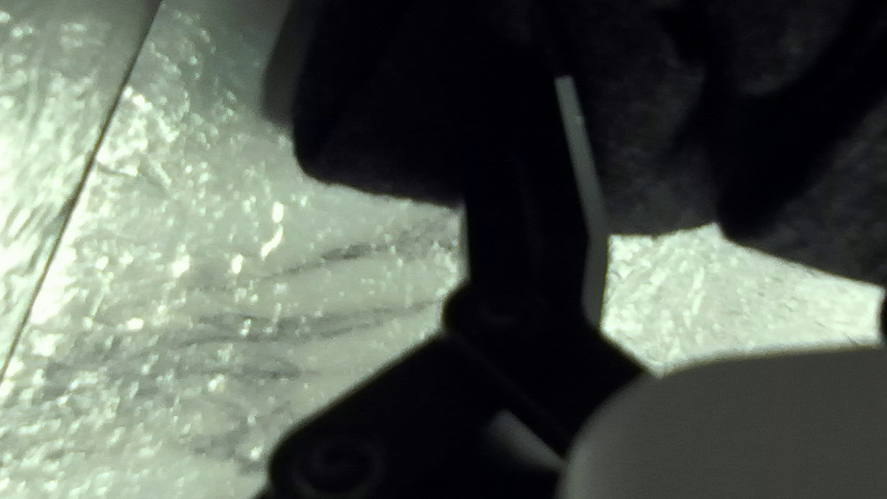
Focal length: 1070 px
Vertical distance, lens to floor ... 12 cm
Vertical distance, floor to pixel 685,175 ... 4 cm
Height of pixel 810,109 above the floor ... 5 cm
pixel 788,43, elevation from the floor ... 5 cm
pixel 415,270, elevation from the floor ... 0 cm
